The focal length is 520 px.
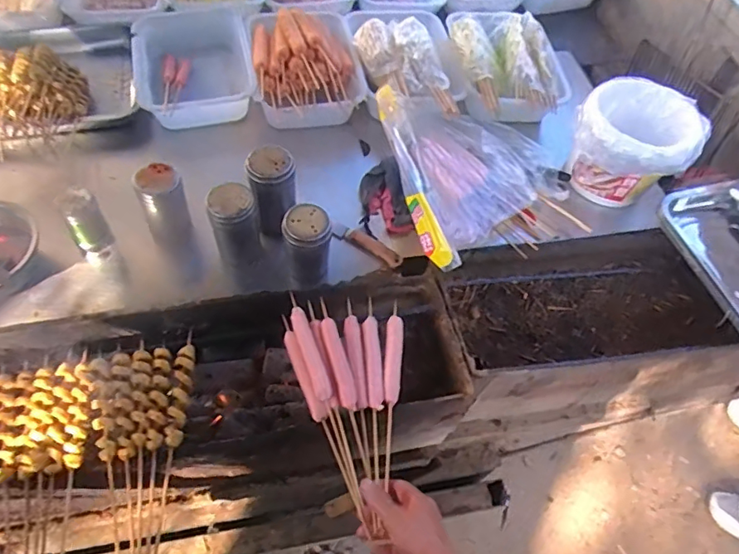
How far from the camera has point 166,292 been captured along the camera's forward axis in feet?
2.772

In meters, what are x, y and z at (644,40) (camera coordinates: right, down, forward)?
(0.578, -0.498, 1.126)

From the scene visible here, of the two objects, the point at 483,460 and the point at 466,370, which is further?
the point at 483,460

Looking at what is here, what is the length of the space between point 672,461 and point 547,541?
423 millimetres

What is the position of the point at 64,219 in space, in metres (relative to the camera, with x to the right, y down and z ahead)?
(-0.408, -0.077, 0.684)

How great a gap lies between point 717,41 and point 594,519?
1.110 metres

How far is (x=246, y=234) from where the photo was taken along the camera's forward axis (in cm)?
72.6

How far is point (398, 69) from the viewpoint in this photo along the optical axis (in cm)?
90.2

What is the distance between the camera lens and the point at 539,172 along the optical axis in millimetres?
902

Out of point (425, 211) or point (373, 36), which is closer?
point (425, 211)

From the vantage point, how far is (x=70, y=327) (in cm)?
68.4

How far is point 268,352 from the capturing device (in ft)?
2.378

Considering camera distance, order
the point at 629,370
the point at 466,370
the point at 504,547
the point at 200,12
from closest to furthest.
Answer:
1. the point at 466,370
2. the point at 629,370
3. the point at 200,12
4. the point at 504,547

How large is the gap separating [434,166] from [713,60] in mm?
574

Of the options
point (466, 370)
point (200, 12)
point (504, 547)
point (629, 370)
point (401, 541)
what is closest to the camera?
point (401, 541)

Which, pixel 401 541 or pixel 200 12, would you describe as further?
pixel 200 12

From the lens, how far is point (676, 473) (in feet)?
4.645

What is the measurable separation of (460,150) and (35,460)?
28.97 inches

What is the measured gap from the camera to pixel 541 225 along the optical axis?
0.882 m

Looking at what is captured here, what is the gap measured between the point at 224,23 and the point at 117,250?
1.601 ft

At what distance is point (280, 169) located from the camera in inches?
28.36

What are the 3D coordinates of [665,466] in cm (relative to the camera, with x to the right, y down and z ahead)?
(78.9, 50.6, 143.0)

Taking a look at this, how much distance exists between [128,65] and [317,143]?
1.115 feet
